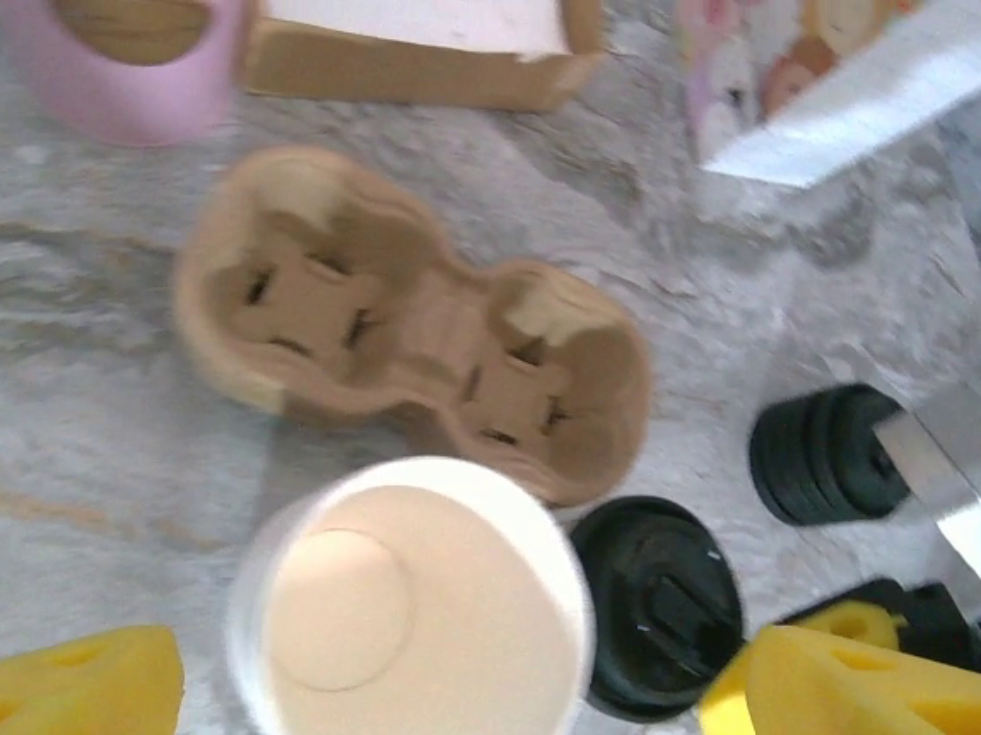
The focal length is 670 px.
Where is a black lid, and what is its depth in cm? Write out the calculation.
Position in the image: (669, 611)
Opposite edges: (648, 498), (671, 716)
Apparent span = √((671 − 648)² + (716 − 498)²) = 219 px
Real span ≈ 8.4 cm
Depth = focal length × real span ÷ apparent span = 670 × 8.4 ÷ 219 = 25.7 cm
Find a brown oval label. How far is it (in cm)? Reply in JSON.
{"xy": [135, 33], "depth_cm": 26.0}
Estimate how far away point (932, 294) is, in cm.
57.7
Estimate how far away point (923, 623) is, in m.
0.182
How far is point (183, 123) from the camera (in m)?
0.329
